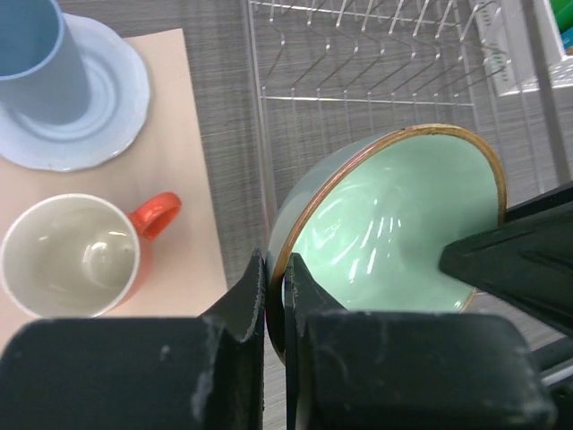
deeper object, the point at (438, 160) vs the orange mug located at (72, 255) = orange mug located at (72, 255)
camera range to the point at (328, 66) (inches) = 16.3
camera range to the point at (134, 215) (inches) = 9.5
